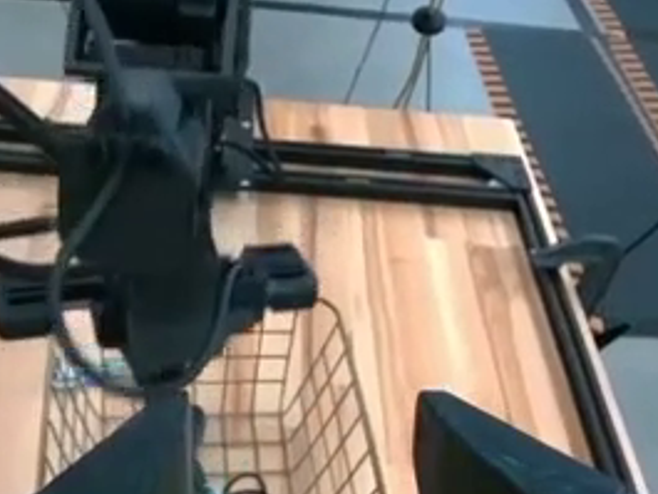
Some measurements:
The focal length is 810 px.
**Question:** I'd like the distance from the camera to the spot at column 361, row 98.
A: 123 cm
B: 382 cm
C: 180 cm
D: 262 cm
**Answer:** D

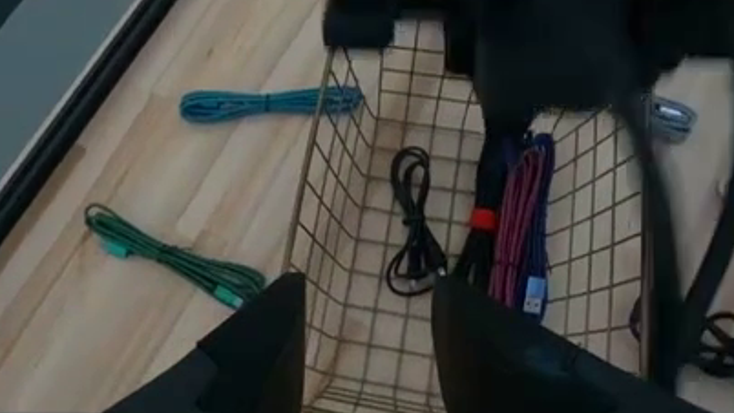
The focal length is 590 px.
**Question:** I'd like the distance from the camera to the spot at column 713, row 318.
A: 25 cm
B: 13 cm
C: 47 cm
D: 7 cm
**Answer:** C

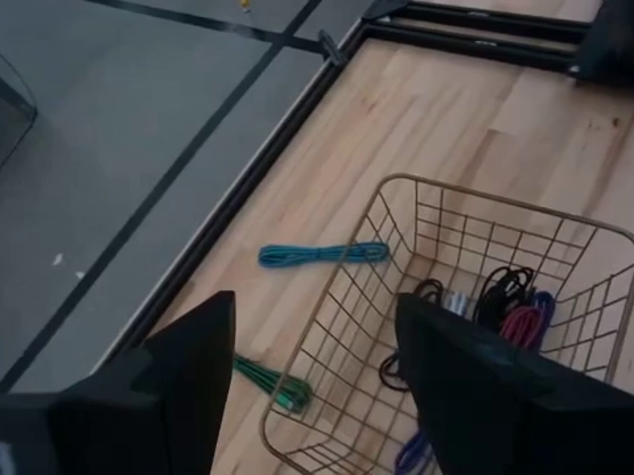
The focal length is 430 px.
**Question:** I'd like the distance from the camera to the spot at column 519, row 366.
A: 3 cm
B: 15 cm
C: 2 cm
D: 7 cm
**Answer:** D

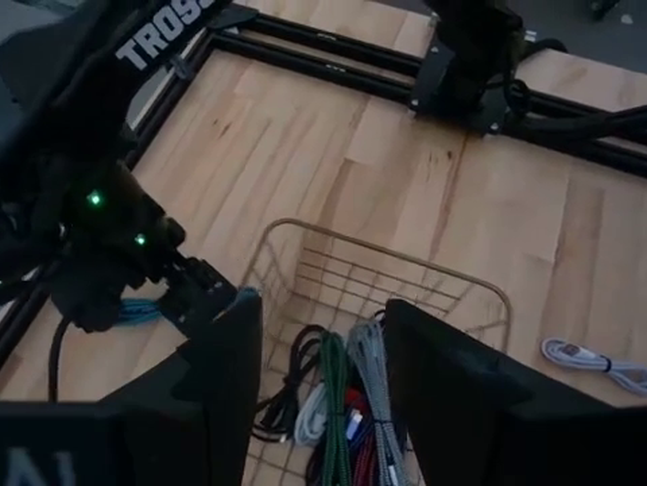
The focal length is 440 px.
**Question:** I'd like the distance from the camera to the spot at column 337, row 87.
A: 63 cm
B: 97 cm
**Answer:** A

